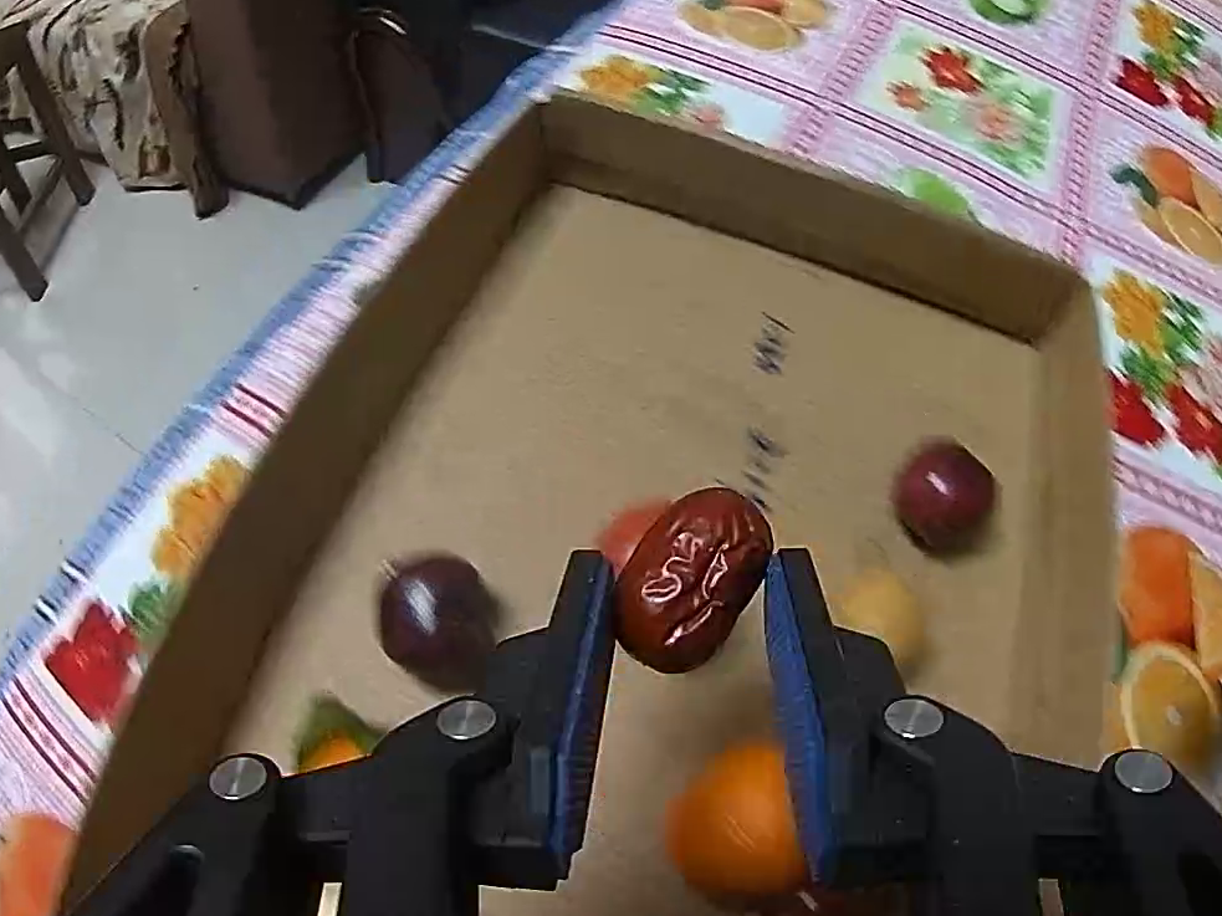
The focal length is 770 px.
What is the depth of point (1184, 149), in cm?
35.3
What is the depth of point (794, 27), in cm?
36.2
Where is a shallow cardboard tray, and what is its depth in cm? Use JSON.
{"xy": [632, 308], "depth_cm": 24.4}
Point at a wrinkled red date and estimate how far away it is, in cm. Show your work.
Position in the image: (694, 567)
Endpoints: (639, 659), (740, 495)
Apparent span = sqrt((740 - 639)**2 + (659 - 495)**2) = 193 px
Actual span ~ 3.0 cm
Depth = focal length * actual span / apparent span = 770 * 3.0 / 193 = 12.0 cm
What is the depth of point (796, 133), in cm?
31.2
